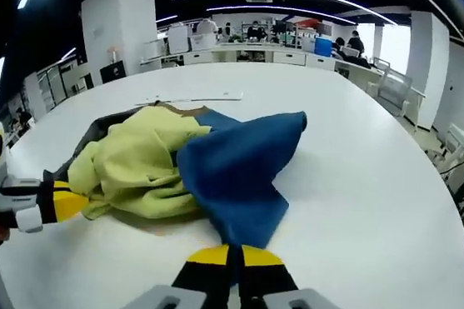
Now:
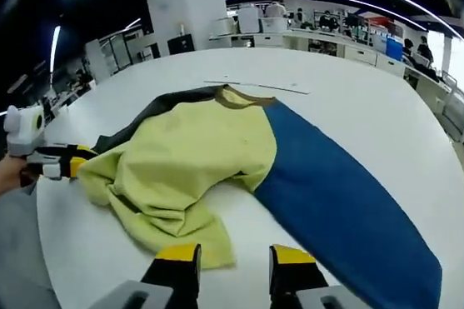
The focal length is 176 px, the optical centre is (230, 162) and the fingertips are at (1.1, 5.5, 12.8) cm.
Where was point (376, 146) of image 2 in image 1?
[318, 132]
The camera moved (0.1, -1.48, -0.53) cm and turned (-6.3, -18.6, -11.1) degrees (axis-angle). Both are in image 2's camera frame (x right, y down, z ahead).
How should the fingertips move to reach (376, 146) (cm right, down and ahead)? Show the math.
Same point in image 1: (318, 132)
Lens distortion: too large to triangulate
Estimated depth ≈ 20.5 cm
Right of the camera ≈ 22.7 cm
Down from the camera ≈ -2.6 cm
From the fingertips = (right, down, depth) − fingertips = (22.7, -2.6, 20.5) − (1.1, 5.5, 12.8) = (21.6, -8.1, 7.7) cm
Is that point where the fingertips would close? no
